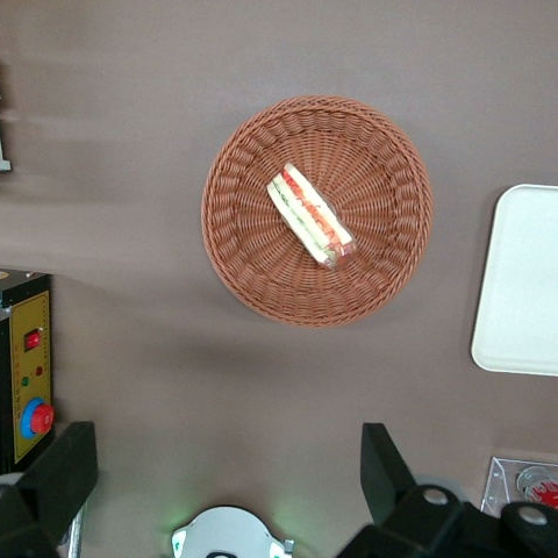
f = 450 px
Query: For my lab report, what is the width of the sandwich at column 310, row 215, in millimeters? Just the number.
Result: 50
